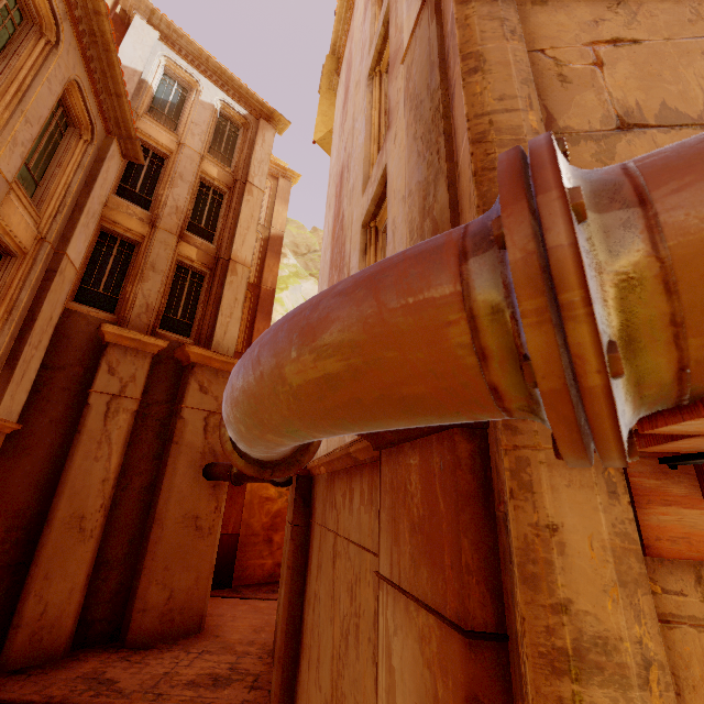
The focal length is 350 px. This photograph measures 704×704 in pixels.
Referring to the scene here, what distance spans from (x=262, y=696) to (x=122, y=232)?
40.6ft

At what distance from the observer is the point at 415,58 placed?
11.1 feet

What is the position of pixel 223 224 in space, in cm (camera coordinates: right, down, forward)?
(-492, -488, 1351)

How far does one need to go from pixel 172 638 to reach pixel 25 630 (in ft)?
10.1

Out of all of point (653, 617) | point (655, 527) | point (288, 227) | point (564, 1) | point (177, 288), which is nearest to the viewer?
point (653, 617)

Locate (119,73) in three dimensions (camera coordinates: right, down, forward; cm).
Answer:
(-570, -683, 862)

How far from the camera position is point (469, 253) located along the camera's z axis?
74 centimetres

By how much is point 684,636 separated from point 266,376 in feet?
4.69

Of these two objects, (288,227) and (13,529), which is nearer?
(13,529)

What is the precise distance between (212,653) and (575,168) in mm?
11157

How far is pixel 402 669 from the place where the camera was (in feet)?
5.51

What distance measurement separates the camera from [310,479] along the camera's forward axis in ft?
21.6

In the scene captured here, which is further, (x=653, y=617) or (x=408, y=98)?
(x=408, y=98)

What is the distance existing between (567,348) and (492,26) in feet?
7.61

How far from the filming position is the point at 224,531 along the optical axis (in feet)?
46.2

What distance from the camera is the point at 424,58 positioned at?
122 inches

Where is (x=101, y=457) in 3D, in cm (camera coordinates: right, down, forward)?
(-634, 266, 891)

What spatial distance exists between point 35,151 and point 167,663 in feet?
37.7

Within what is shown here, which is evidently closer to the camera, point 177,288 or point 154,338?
point 154,338

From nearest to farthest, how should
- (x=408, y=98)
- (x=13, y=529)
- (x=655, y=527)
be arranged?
1. (x=655, y=527)
2. (x=408, y=98)
3. (x=13, y=529)

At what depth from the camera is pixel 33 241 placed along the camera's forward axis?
25.0 ft

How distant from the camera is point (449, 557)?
1.42 metres

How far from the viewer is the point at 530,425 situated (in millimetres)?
1143
